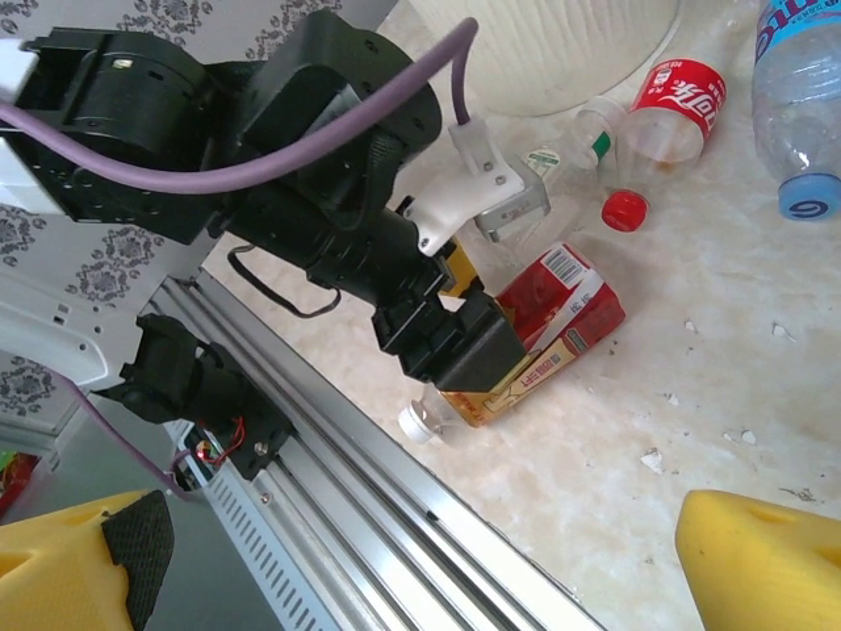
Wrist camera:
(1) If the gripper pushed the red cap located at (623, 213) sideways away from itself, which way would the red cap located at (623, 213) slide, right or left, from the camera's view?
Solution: right
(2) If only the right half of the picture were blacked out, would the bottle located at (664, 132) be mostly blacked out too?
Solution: yes
